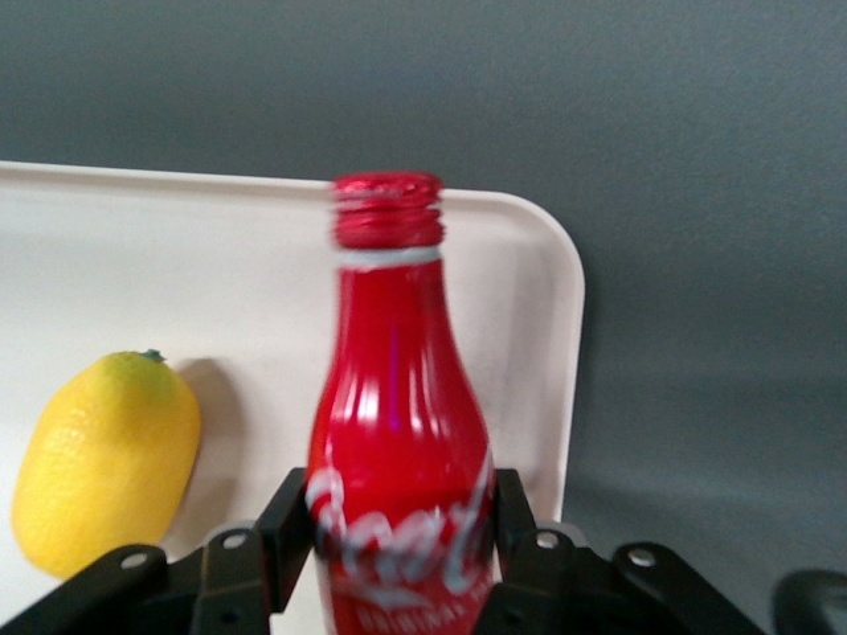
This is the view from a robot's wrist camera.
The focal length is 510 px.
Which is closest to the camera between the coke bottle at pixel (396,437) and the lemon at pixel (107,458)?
coke bottle
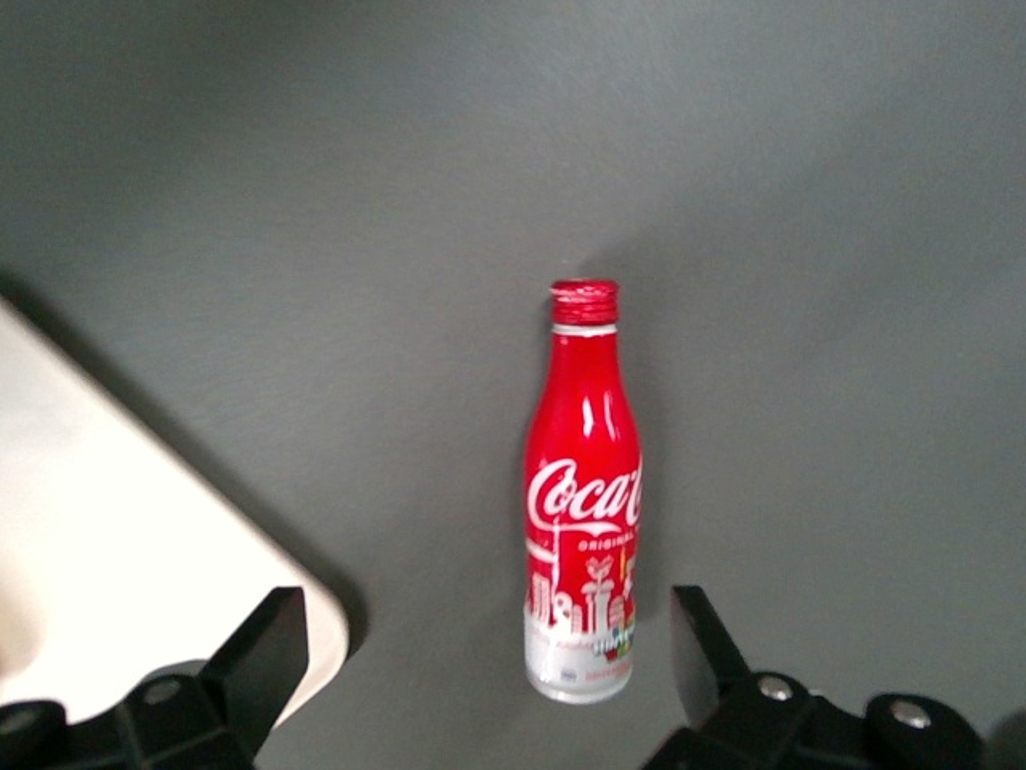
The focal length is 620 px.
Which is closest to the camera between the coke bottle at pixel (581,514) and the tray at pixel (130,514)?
coke bottle
